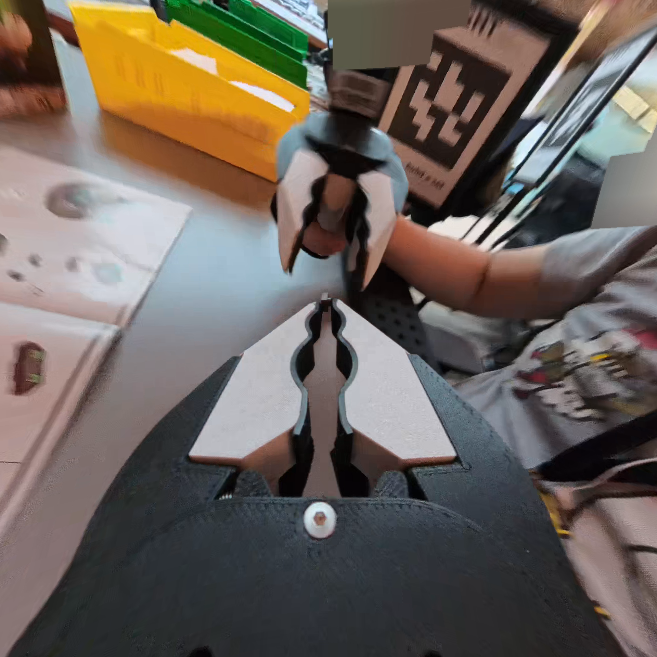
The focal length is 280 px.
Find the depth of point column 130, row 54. Approximately 34.5cm.
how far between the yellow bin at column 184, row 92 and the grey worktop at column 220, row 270 I get 28.4cm.
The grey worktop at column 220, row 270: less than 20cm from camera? no
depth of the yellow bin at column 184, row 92 It's roughly 37.1cm from the lens.
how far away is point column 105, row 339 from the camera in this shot Close to 18.4cm.
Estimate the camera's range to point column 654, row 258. 25.3cm, roughly.
